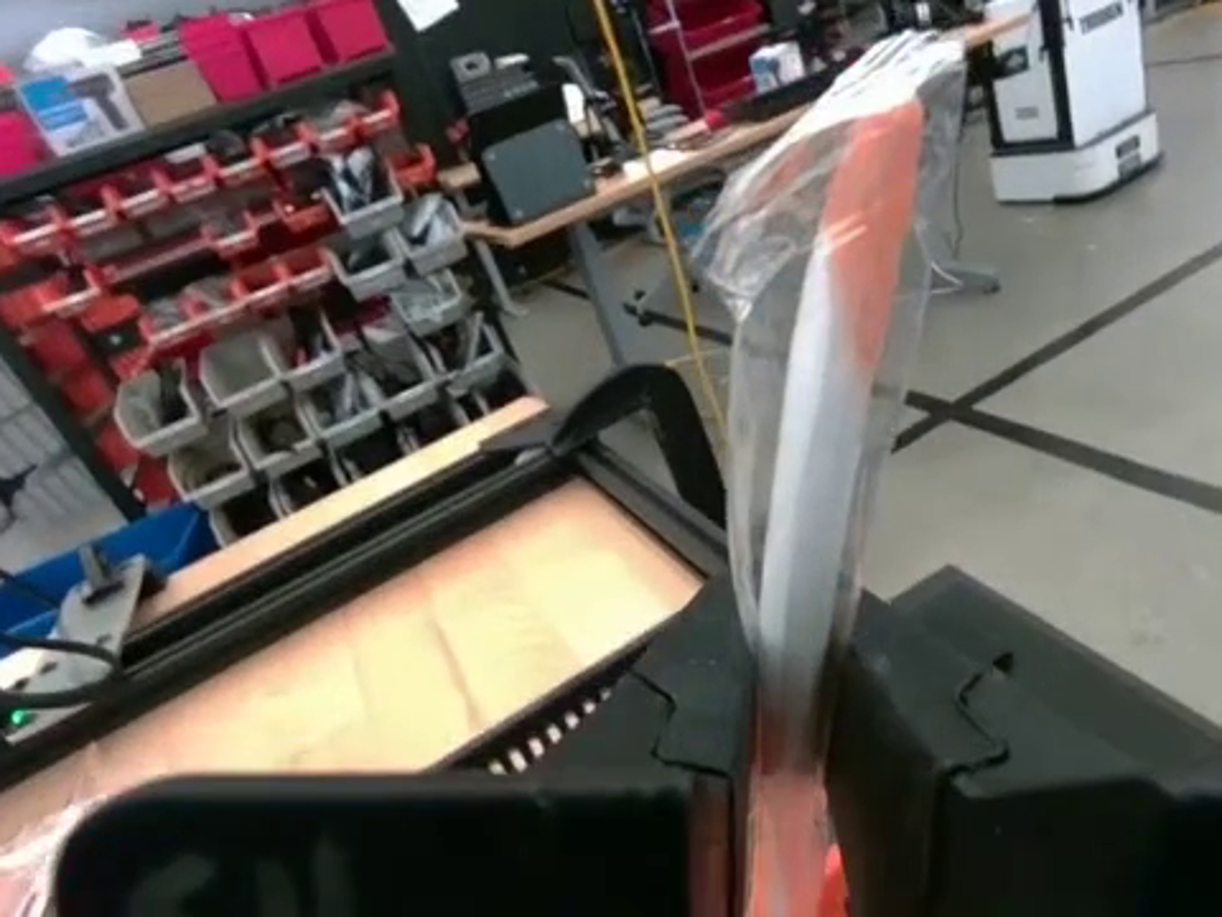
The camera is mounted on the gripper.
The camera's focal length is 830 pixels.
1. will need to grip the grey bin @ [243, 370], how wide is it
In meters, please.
0.18 metres
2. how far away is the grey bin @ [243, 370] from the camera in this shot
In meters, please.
1.91 metres
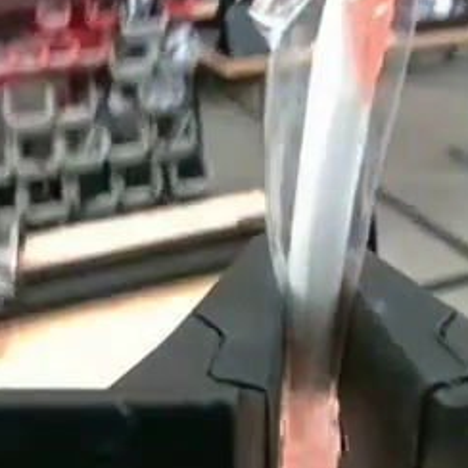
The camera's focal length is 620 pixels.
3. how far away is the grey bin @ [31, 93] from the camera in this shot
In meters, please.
2.13 metres
